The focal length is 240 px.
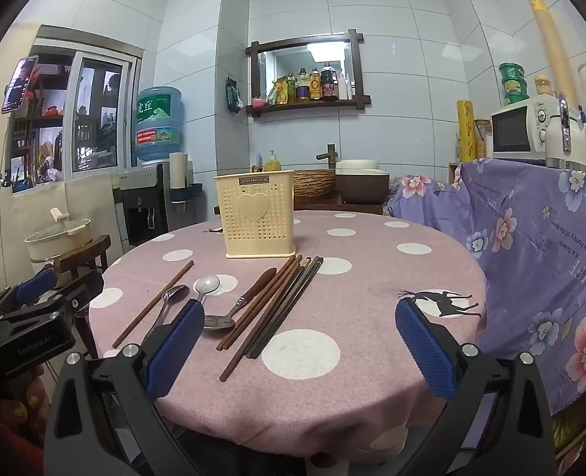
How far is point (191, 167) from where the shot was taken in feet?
3.831

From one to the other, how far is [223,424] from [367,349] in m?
0.140

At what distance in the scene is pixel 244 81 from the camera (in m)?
1.298

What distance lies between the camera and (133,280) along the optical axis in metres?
0.349

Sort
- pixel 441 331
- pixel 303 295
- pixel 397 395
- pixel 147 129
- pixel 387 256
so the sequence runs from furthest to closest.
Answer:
pixel 147 129
pixel 387 256
pixel 303 295
pixel 397 395
pixel 441 331

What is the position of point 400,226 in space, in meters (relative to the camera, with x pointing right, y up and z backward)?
(0.287, 0.031, -0.593)

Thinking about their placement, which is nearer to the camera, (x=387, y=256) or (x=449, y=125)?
(x=387, y=256)

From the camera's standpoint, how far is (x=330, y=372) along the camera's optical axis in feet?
0.565

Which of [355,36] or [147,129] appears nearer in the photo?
[147,129]

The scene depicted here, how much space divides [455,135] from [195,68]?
1592mm

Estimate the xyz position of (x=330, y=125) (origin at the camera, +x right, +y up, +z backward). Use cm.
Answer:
(22.4, 67.8, -130.9)

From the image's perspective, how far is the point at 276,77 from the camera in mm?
1301

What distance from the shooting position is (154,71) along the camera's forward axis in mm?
1057

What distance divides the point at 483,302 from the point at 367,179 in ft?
2.429

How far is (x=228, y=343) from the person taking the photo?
0.690 ft

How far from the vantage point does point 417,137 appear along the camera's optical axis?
47.09 inches

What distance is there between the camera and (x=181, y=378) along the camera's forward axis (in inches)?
6.38

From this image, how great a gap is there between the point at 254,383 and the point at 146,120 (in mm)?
1215

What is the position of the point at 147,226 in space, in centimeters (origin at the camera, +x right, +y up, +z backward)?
(-73.6, 5.5, -104.2)

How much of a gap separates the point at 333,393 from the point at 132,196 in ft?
4.016

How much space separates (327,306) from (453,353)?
214mm

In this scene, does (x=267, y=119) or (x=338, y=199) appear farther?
(x=267, y=119)

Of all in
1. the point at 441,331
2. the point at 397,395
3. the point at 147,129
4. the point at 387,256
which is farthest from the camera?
the point at 147,129
